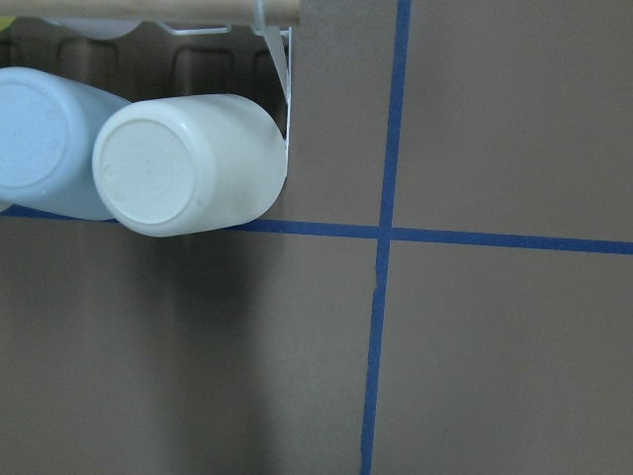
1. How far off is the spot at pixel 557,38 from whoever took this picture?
approximately 34.6 centimetres
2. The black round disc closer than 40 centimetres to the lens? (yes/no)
no black round disc in view
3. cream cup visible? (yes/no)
yes
